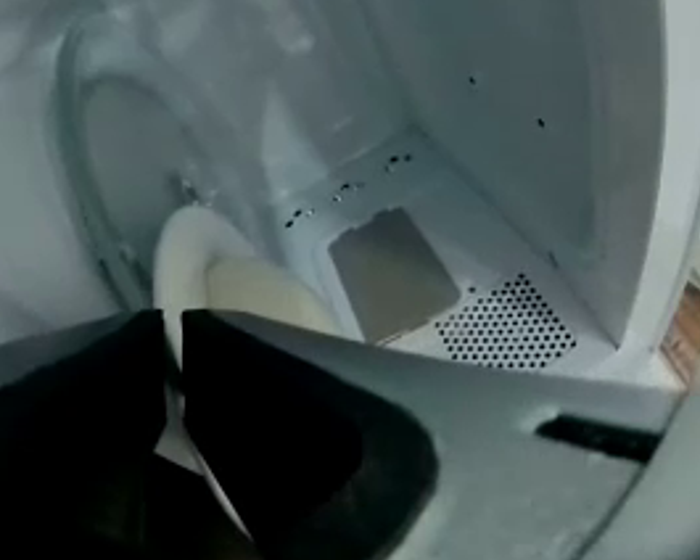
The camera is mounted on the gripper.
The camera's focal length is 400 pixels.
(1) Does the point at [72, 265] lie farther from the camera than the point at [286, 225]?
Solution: no
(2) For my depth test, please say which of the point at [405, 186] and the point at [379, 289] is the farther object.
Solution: the point at [405, 186]
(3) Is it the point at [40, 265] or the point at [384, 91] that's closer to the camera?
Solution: the point at [40, 265]
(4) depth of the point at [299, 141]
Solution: approx. 37.1 cm
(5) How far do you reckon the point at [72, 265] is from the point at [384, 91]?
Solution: approx. 32.9 cm
